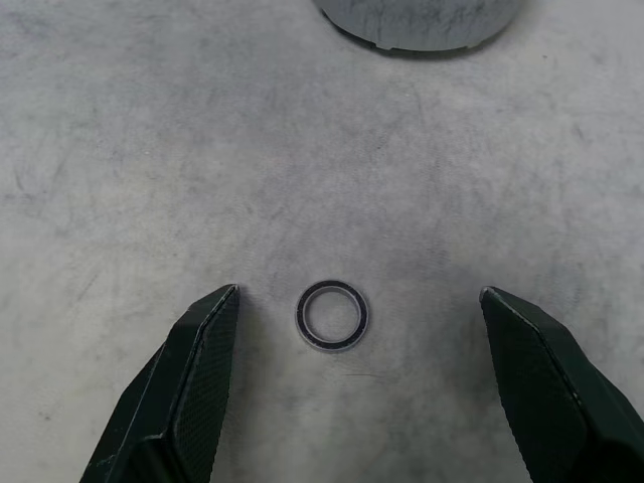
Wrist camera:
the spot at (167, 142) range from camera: 12.3 cm
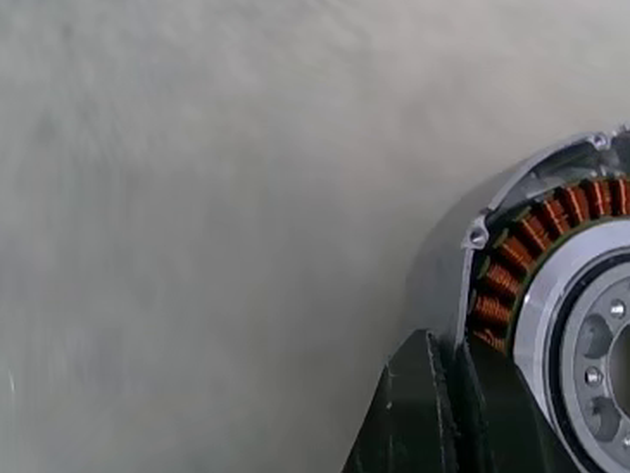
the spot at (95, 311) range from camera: 10.9 cm
